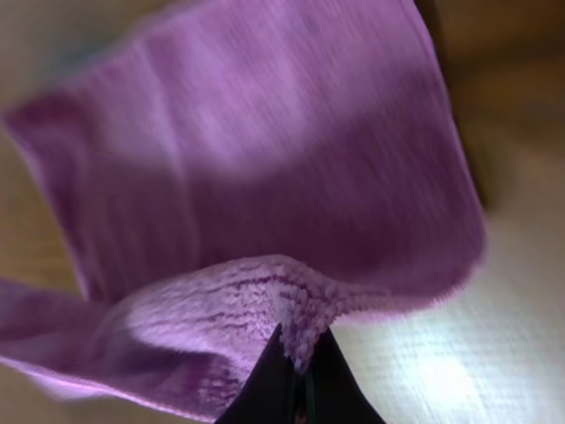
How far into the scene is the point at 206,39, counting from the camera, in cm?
20.7

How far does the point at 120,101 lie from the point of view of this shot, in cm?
25.3

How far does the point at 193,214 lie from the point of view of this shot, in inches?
9.4

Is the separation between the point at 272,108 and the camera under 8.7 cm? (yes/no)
no

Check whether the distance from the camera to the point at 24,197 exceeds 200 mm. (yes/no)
yes

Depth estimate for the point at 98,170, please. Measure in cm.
27.9

